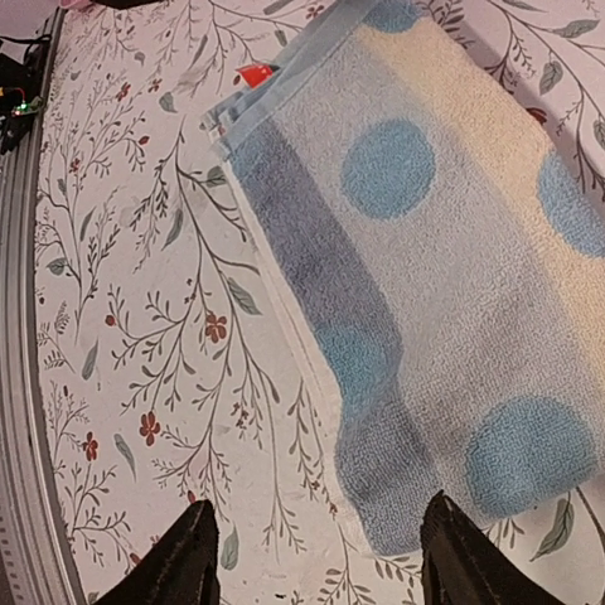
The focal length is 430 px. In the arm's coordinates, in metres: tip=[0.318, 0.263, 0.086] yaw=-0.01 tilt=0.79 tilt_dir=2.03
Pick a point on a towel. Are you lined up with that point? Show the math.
Towel: at (465, 290)
Where the gripper would land, going straight down: (381, 482)
Error right in the picture ≈ 0.033 m
Error up in the picture ≈ 0.063 m
Picture right, in the arm's axes = (cos(yaw), sin(yaw)) = (cos(-0.01), sin(-0.01)) = (1.000, -0.010)
Picture up, in the arm's axes = (-sin(yaw), cos(yaw)) = (0.010, 1.000)
Move = error right × picture right + error up × picture up = 0.033 × (1.000, -0.010) + 0.063 × (0.010, 1.000) = (0.034, 0.063) m
Target = tip + move = (0.318, 0.263) + (0.034, 0.063) = (0.352, 0.326) m
Distance to move = √(0.034² + 0.063²) = 0.072 m
Lined up (within 0.02 m)? 0.072 ≥ 0.02, so no
